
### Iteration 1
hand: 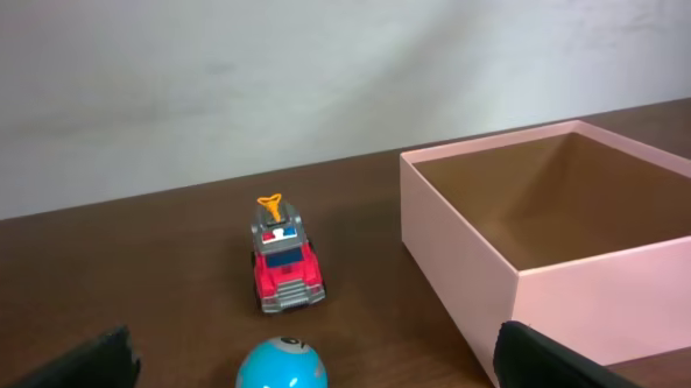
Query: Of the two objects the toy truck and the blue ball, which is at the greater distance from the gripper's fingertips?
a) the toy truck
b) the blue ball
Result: a)

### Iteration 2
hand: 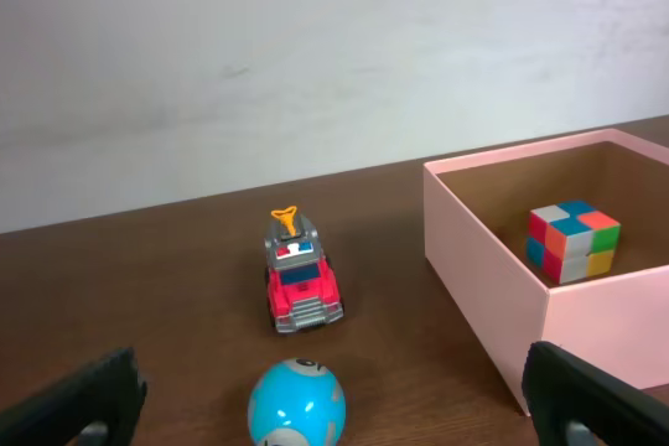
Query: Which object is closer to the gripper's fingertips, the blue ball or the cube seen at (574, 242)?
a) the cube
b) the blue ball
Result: b)
